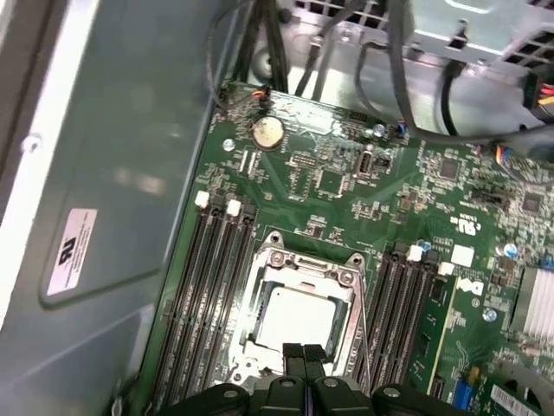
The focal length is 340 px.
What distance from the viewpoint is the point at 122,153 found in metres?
0.136

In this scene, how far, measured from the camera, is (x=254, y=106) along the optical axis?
0.231 m

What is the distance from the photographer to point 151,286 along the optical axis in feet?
0.688

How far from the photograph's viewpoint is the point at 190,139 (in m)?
0.212

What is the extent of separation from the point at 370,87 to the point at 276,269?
14.5 centimetres

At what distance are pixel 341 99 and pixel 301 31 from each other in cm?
5.9

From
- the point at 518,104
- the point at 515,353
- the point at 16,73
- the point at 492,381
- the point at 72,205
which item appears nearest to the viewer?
the point at 16,73

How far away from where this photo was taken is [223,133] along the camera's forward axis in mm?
231

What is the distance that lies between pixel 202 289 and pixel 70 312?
0.329ft

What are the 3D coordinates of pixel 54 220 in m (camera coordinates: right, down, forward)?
(-0.068, 0.002, 0.104)

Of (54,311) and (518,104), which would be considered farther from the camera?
(518,104)

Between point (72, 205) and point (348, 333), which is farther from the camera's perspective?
point (348, 333)

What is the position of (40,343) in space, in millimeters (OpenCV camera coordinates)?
(-80, 44, 115)

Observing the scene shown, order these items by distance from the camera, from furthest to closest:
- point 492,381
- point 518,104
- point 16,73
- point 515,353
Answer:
point 518,104 > point 515,353 > point 492,381 > point 16,73

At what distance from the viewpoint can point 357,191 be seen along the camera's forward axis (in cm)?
22.7

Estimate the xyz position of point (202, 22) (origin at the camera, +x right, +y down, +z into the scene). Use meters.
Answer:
(-0.039, -0.102, 0.182)

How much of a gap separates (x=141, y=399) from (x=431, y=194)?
0.233m

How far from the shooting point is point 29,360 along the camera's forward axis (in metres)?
0.112

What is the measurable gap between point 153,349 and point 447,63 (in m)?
0.282

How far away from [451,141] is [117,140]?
0.196 metres

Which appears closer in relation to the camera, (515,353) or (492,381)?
(492,381)

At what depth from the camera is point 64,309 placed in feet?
0.406

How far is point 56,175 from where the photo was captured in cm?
9.0
